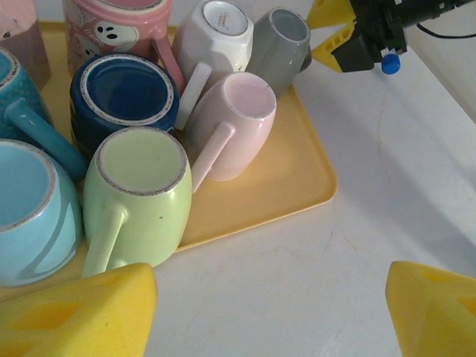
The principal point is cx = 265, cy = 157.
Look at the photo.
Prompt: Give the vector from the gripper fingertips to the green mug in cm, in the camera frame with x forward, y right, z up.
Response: (11.2, -8.3, 1.9)

